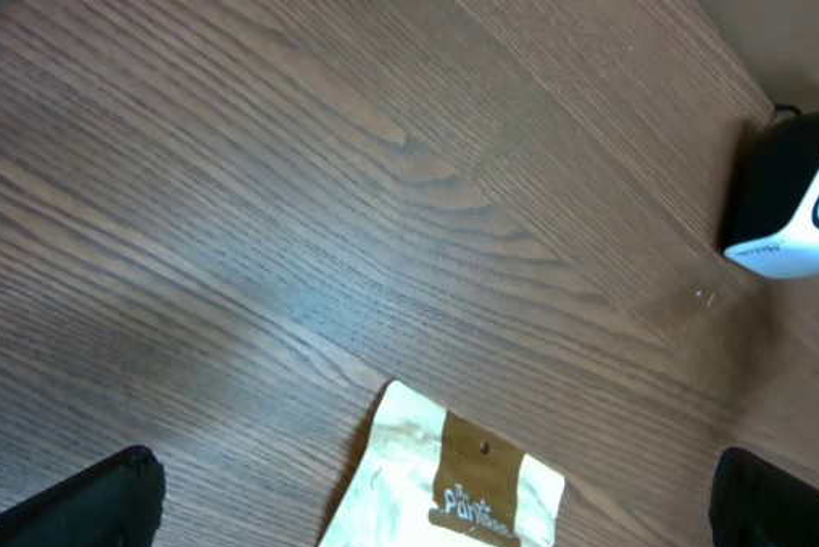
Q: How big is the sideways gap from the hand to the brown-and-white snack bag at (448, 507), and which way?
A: 1.1 cm right
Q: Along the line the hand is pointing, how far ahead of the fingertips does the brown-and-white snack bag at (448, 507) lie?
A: 14.3 cm
